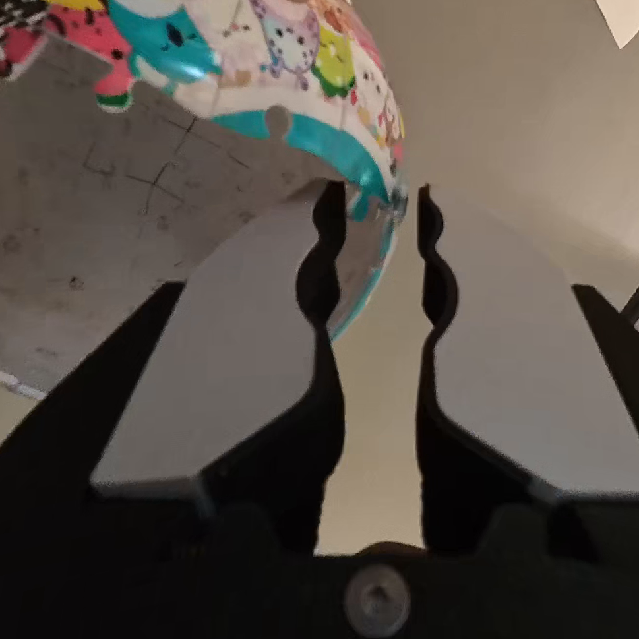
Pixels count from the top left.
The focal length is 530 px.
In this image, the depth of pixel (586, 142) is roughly 27.2 centimeters.
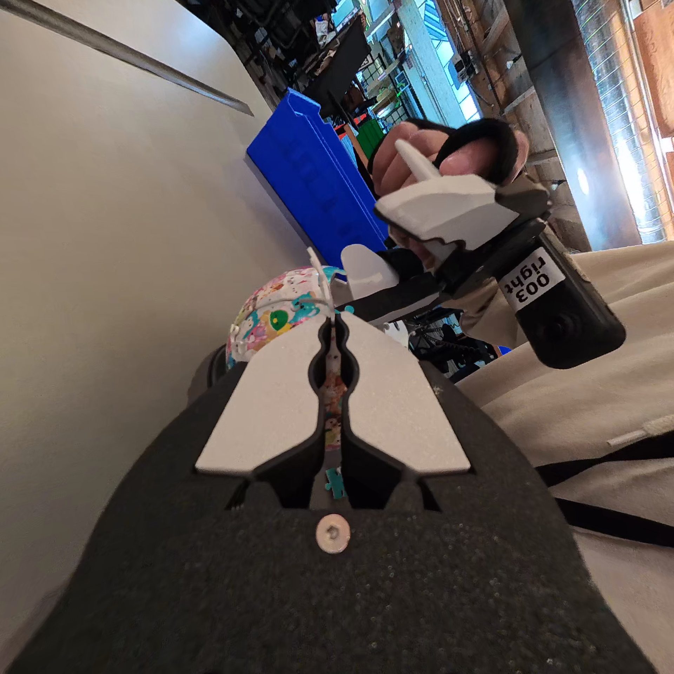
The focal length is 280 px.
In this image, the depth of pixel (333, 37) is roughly 315.2 centimeters.
